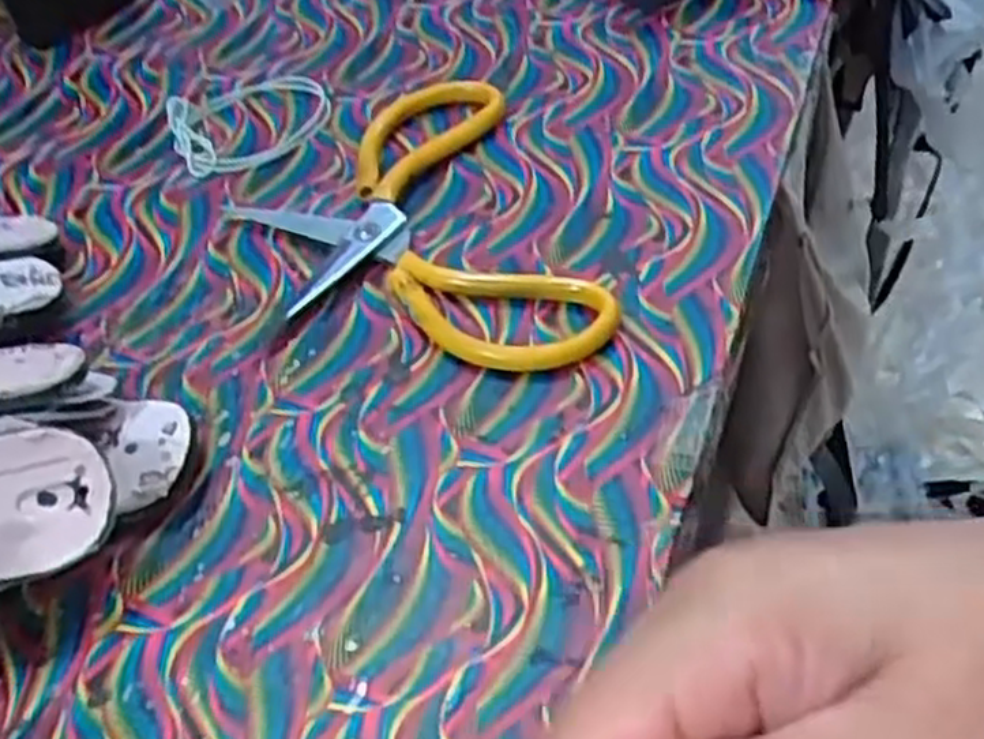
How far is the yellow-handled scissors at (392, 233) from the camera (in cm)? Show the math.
Opposite edges: (407, 94), (574, 365)
True size across the view ≈ 14.2 cm
Size in the image = √((574 − 407)² + (365 − 94)²) = 318 px
Focal length ≈ 1030 px
Depth = focal length × true size ÷ size in the image = 1030 × 14.2 ÷ 318 = 46.0 cm
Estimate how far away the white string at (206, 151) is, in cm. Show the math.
Opposite edges: (171, 133), (332, 104)
True size across the view ≈ 8.5 cm
Size in the image = √((332 − 171)² + (133 − 104)²) = 164 px
Depth = focal length × true size ÷ size in the image = 1030 × 8.5 ÷ 164 = 53.4 cm
